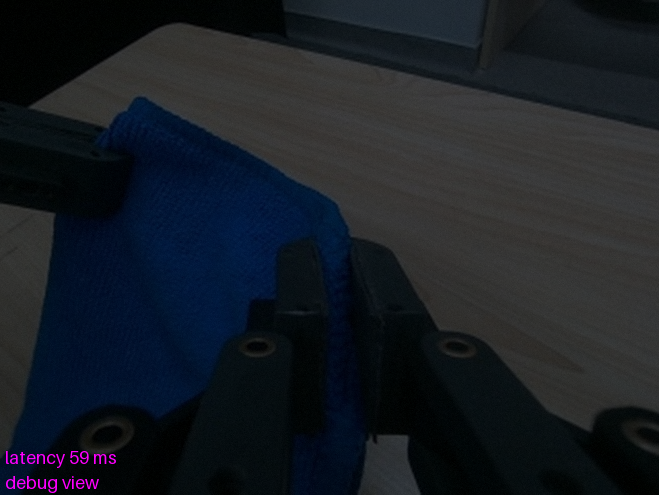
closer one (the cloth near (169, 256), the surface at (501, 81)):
the cloth near (169, 256)
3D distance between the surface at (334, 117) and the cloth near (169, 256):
9.8 inches
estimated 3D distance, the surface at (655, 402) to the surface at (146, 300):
8.1 inches
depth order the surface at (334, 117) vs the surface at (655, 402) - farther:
the surface at (334, 117)
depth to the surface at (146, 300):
5.1 inches
